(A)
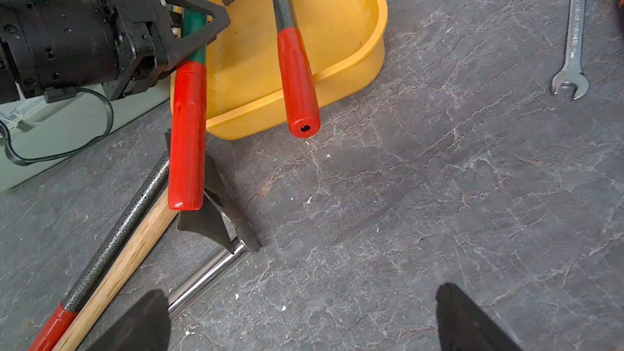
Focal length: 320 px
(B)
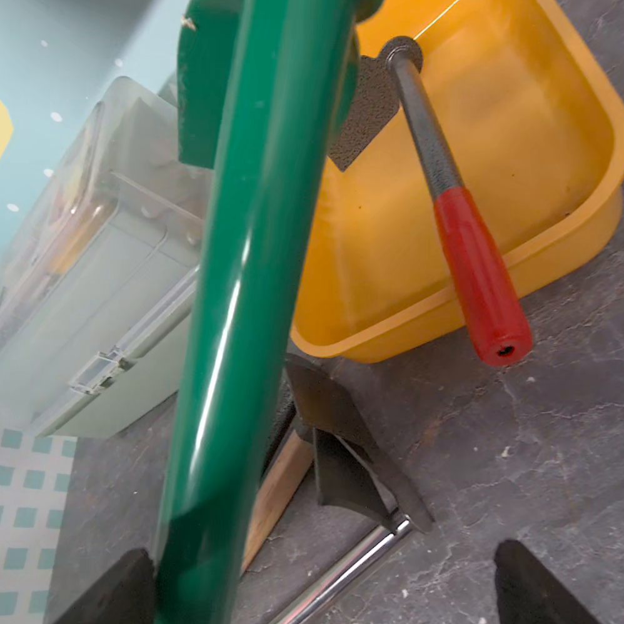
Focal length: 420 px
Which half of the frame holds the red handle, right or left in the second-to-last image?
left
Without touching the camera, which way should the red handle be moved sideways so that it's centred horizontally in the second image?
left
